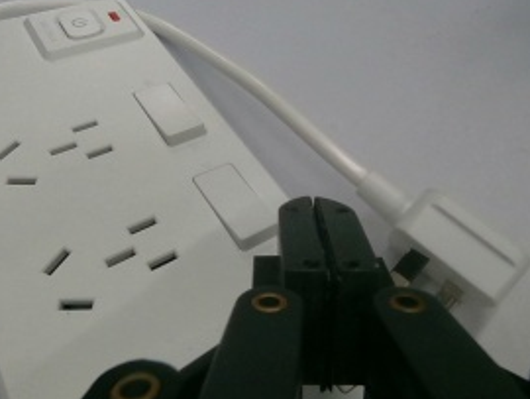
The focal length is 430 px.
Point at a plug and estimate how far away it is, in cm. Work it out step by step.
Location: (477, 264)
Opposite edges: (361, 182), (510, 288)
Size in pixels = √((510 - 361)² + (288 - 182)²) = 183 px
True size ≈ 5.2 cm
Depth = focal length × true size / size in pixels = 430 × 5.2 / 183 = 12.2 cm
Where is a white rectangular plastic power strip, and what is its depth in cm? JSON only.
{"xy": [110, 195], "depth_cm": 12.3}
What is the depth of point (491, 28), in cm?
25.3
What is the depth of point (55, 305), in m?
0.103
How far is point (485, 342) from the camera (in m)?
0.137
